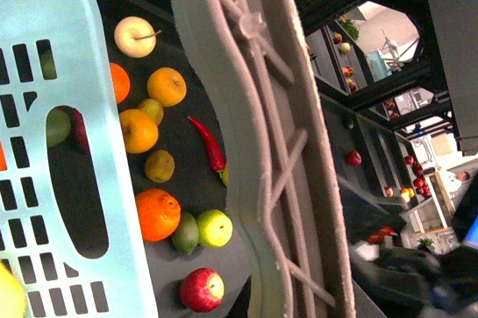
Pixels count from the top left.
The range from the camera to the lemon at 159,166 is 25 in.
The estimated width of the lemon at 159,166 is 2 in.
